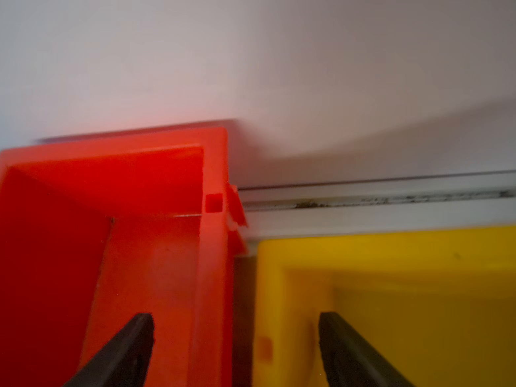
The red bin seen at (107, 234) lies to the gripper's left.
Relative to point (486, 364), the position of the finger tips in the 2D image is higher.
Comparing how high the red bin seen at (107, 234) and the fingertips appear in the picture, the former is higher.
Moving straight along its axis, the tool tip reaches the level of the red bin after 8.0 centimetres.
